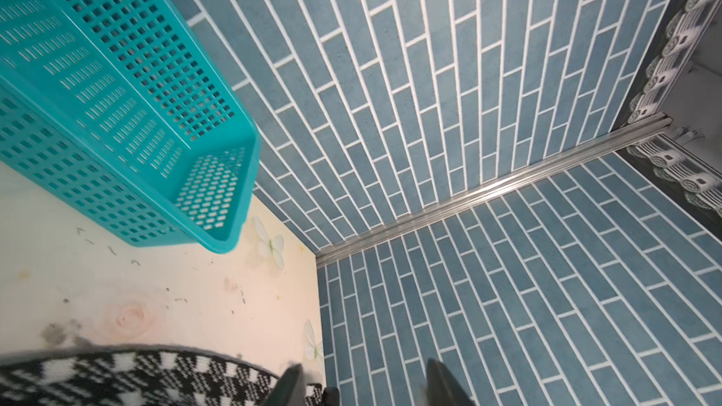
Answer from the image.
The scarf @ <92, 391> is the target. How far do I shift sideways and vertically to align?
Answer: 22.7 cm left and 14.2 cm down
The teal basket @ <92, 92> is the target. How far do I shift sideways and vertically to align?
Answer: 32.8 cm left and 6.3 cm up
